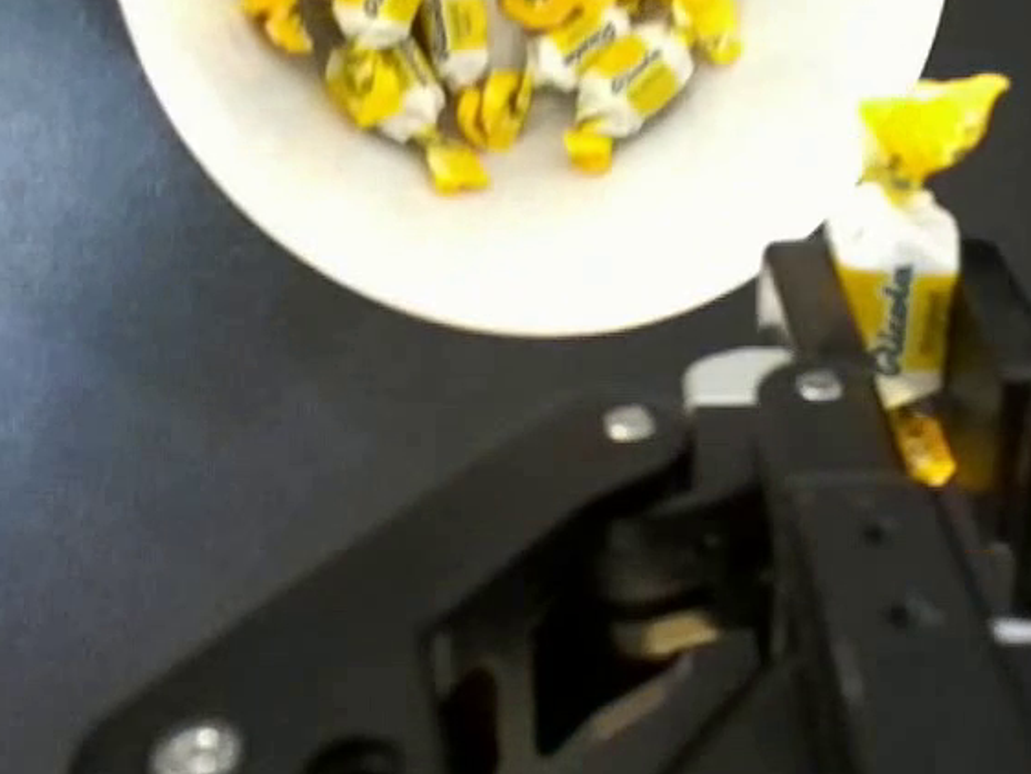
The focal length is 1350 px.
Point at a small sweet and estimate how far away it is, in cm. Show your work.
Location: (636, 70)
Opposite edges: (565, 146), (674, 34)
Size in the image = √((674 − 565)² + (146 − 34)²) = 156 px
Real size ≈ 3.6 cm
Depth = focal length × real size / size in the image = 1350 × 3.6 / 156 = 31.2 cm
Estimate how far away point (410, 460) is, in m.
0.347
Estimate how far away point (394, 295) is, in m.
0.255
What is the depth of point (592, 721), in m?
0.117
